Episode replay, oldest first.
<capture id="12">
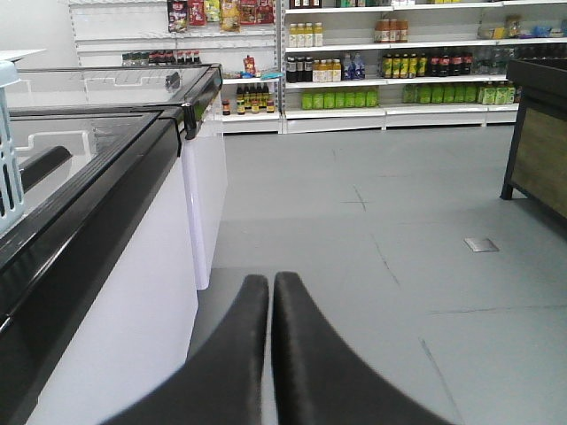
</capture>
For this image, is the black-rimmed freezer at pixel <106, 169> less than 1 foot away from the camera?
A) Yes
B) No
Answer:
B
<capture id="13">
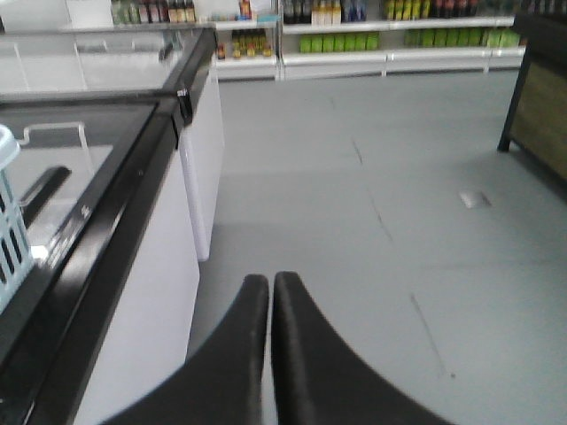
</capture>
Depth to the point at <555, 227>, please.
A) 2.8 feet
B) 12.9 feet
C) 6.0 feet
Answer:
C
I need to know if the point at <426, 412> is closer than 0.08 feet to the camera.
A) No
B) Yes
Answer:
A
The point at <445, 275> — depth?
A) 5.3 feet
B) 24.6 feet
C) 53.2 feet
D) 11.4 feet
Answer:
A
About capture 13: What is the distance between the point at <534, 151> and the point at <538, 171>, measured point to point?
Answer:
0.5 feet
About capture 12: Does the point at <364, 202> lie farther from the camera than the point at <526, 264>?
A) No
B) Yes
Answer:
B
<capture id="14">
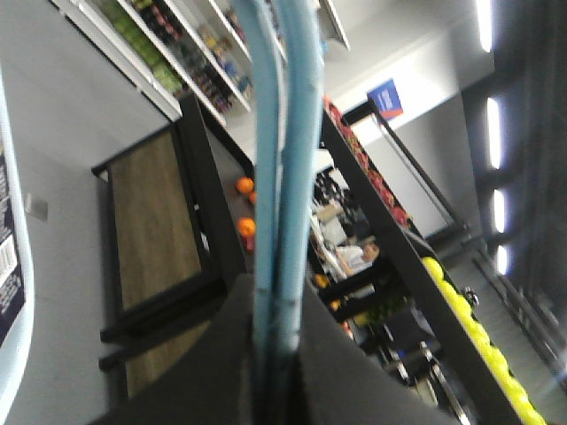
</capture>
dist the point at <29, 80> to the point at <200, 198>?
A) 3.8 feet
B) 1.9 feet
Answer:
A
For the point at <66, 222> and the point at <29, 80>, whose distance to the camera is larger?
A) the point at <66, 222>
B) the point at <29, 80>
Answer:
B
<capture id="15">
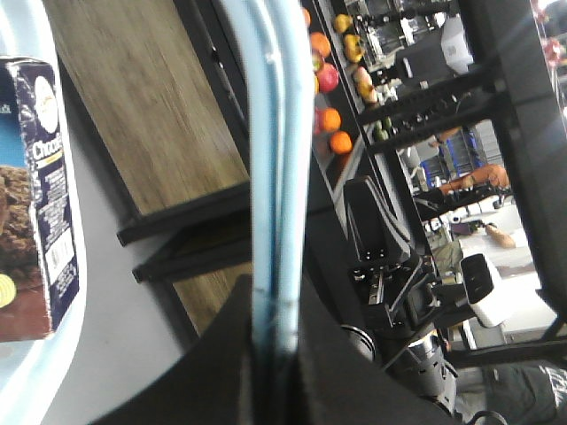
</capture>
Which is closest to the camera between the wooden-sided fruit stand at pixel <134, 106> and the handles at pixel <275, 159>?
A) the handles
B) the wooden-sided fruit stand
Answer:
A
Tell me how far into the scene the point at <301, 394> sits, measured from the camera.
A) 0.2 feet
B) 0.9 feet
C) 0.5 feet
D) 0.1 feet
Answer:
A
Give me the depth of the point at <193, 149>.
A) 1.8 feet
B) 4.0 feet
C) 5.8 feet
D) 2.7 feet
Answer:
B
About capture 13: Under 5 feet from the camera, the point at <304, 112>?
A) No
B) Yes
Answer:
A
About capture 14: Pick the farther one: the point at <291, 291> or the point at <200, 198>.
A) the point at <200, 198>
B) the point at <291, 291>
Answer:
A
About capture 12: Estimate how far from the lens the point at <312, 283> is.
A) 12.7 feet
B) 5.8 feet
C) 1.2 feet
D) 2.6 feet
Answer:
B
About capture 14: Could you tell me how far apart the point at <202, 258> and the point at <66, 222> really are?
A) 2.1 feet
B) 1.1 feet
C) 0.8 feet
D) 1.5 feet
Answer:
A
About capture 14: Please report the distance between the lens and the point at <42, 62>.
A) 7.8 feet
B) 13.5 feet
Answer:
A
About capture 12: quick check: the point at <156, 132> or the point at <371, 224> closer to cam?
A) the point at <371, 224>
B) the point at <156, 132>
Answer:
B
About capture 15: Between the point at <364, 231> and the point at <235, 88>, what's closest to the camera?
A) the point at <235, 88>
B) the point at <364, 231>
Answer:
B
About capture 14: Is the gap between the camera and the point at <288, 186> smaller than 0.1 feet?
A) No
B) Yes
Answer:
A
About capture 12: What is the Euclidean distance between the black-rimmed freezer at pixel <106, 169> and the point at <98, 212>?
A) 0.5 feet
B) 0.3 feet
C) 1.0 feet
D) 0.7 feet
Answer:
A
